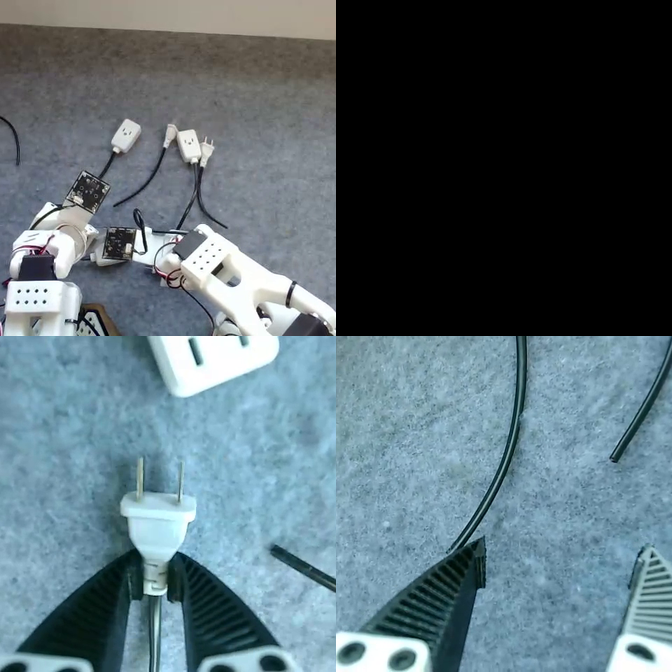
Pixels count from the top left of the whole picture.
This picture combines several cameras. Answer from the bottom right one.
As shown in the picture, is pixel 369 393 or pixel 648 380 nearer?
pixel 648 380

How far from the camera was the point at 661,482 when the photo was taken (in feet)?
0.428

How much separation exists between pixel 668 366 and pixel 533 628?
126mm

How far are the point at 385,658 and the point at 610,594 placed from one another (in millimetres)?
93

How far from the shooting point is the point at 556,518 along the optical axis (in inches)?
5.62

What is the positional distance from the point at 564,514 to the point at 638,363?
7.3 cm

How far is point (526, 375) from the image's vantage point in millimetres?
155

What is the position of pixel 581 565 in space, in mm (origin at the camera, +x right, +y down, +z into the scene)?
(33, 26, 137)

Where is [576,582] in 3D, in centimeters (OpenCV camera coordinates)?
(3.1, 3.4, 13.7)

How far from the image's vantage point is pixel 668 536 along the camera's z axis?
0.417 feet

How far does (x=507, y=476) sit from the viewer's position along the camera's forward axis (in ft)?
0.505

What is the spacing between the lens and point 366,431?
0.187 metres

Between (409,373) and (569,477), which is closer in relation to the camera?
(569,477)

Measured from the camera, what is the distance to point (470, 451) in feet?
0.531

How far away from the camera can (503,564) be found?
5.85 inches
